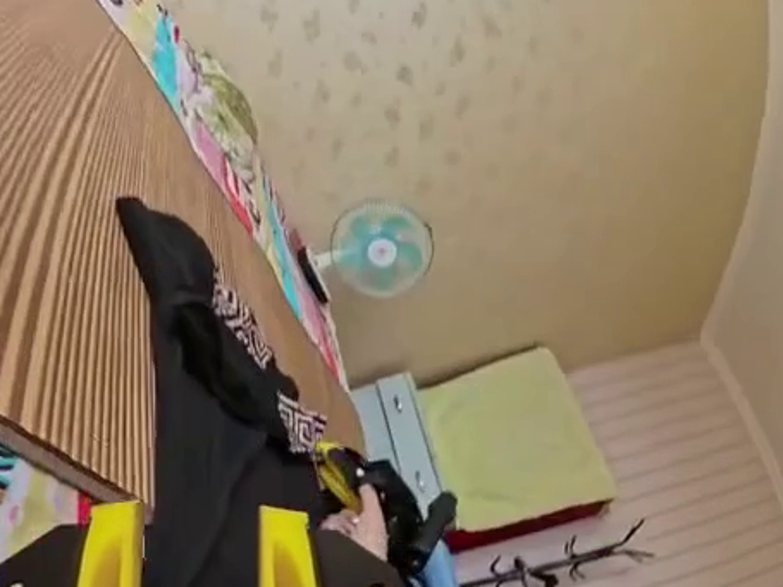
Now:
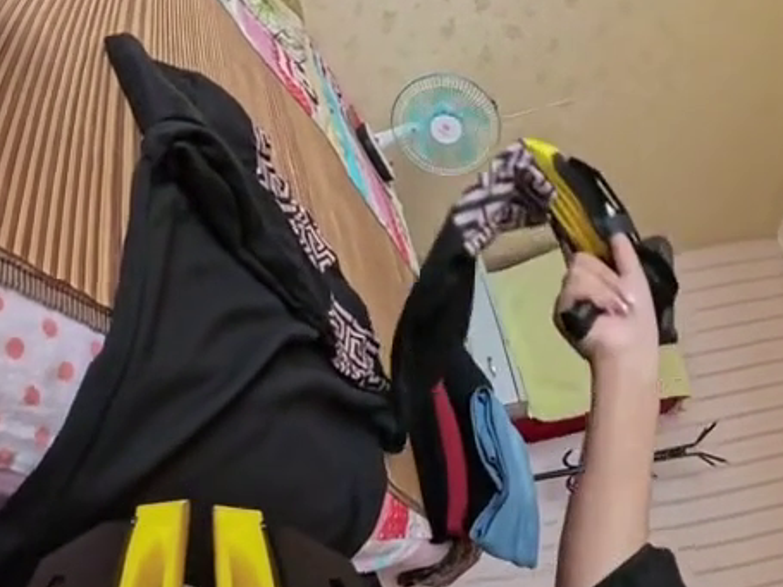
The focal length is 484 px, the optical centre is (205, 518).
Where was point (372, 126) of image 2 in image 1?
[312, 249]
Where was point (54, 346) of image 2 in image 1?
out of view
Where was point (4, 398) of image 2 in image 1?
out of view
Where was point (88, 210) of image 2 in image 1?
out of view
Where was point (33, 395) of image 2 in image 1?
out of view
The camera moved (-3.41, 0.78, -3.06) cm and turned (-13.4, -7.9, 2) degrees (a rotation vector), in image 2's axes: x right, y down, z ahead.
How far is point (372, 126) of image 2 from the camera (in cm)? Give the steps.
Same point in image 1: (312, 249)
Lens distortion: too large to triangulate
Estimated depth ≈ 157.5 cm
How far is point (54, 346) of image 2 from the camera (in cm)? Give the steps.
Same point in image 1: out of view, so can't triangulate
Estimated depth ≈ 22.7 cm
